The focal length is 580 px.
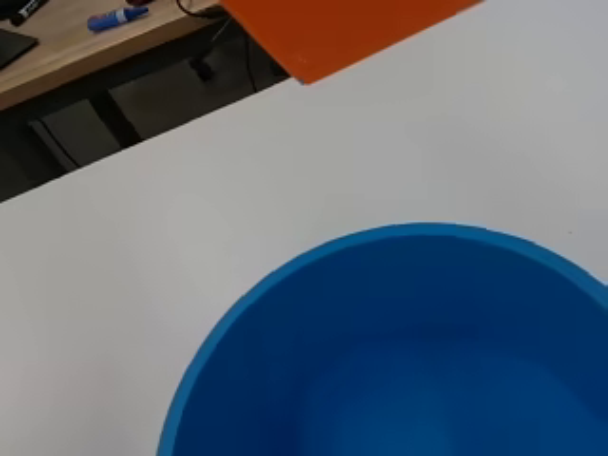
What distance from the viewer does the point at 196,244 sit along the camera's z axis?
41.1 centimetres

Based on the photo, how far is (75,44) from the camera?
3.253 ft

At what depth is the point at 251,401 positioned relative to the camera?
0.253 m

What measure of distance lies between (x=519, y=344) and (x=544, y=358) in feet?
0.037

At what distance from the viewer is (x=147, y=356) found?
1.181ft

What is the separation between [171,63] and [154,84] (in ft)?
4.618

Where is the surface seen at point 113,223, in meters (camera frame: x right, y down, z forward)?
(-0.152, -0.004, 0.455)

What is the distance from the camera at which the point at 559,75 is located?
409mm

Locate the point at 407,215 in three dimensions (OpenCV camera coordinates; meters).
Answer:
(0.065, -0.008, 0.370)

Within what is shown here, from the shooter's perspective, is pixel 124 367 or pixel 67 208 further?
pixel 67 208

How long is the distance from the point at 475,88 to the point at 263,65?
1807 mm

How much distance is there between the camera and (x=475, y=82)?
43.1 centimetres

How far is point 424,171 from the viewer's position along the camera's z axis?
1.277ft

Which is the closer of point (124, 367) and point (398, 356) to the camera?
point (398, 356)

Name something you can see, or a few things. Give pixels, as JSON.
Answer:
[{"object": "block", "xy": [342, 29]}]

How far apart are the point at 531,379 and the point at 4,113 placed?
3.277 feet

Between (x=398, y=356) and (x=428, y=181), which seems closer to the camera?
(x=398, y=356)

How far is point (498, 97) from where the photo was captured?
0.413m
